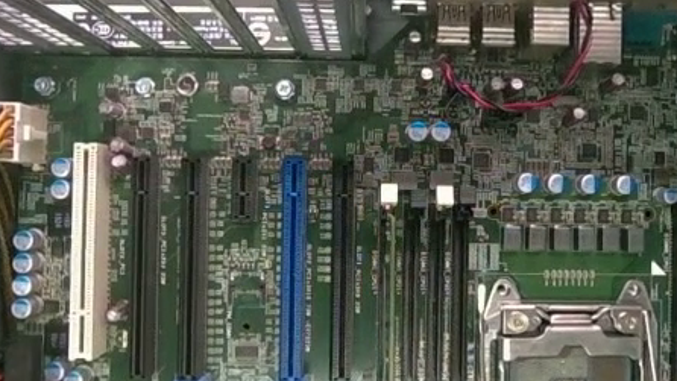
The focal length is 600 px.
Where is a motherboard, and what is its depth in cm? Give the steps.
Position in the image: (314, 228)
Edge pixels: (39, 297), (675, 251)
Span in the image = sqrt((675 - 39)^2 + (297 - 251)^2) = 638 px
Real span ≈ 27.3 cm
Depth = focal length * real span / span in the image = 600 * 27.3 / 638 = 25.7 cm
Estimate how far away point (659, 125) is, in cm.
26.1
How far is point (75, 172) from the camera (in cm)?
23.9
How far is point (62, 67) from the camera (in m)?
0.254
